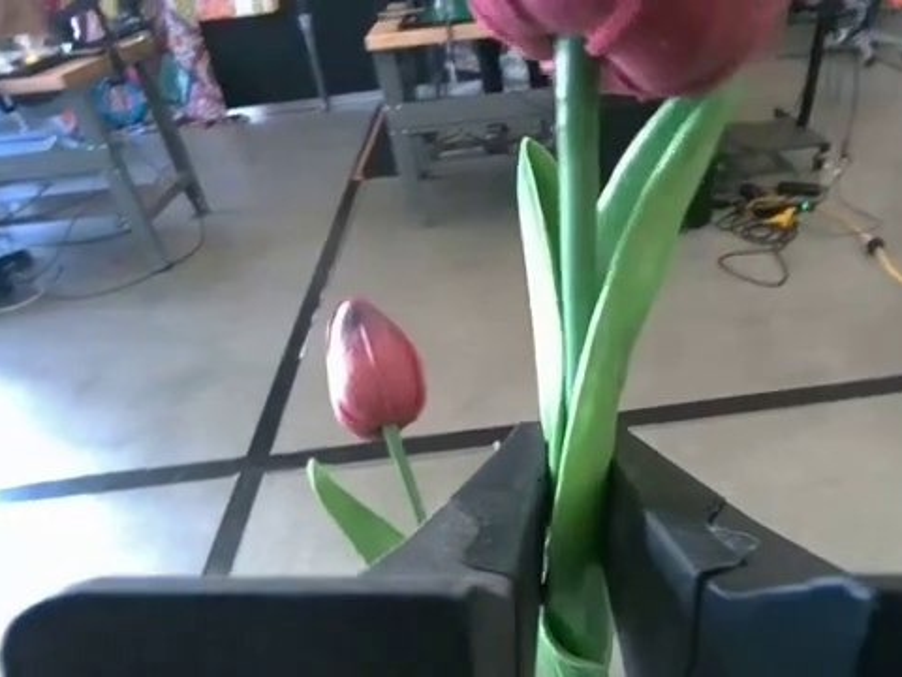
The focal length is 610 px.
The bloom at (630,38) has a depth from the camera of 8 centimetres.
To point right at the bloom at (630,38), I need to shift 0 centimetres right and 7 centimetres up.
